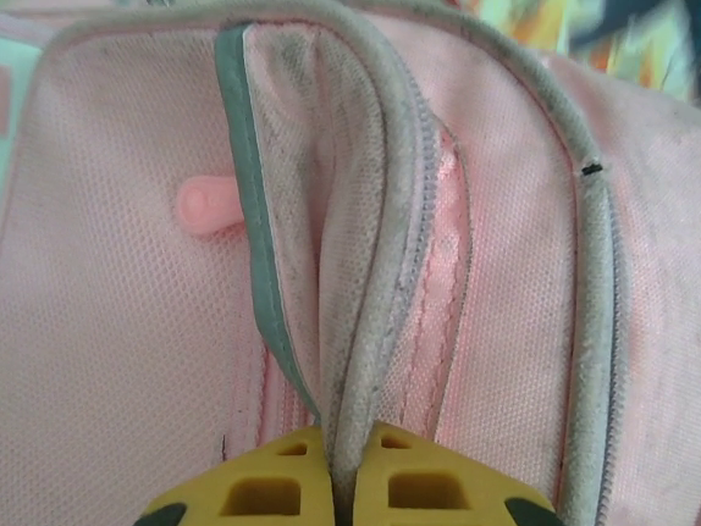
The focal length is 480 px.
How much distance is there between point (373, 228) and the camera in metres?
0.08

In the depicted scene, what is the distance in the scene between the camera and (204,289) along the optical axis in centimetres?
11.2

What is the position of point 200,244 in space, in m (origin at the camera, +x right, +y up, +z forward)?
(-0.036, 0.004, 0.113)

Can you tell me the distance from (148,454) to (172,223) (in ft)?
0.18

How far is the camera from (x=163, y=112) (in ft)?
0.38

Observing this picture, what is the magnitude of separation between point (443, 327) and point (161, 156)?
7.8cm

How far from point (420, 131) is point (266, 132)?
1.33 inches

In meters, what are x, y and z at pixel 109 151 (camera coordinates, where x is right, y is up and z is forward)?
(-0.060, 0.028, 0.117)

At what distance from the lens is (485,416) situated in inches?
3.89

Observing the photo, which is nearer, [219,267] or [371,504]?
[371,504]

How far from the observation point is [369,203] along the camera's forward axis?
8.0 cm

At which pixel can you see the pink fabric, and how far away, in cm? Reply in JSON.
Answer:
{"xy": [111, 348], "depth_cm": 11.4}

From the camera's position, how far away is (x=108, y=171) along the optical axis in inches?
4.60

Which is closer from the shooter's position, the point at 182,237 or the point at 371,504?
the point at 371,504

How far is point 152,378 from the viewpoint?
0.11m

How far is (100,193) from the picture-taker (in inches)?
4.60

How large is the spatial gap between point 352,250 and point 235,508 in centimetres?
4.3
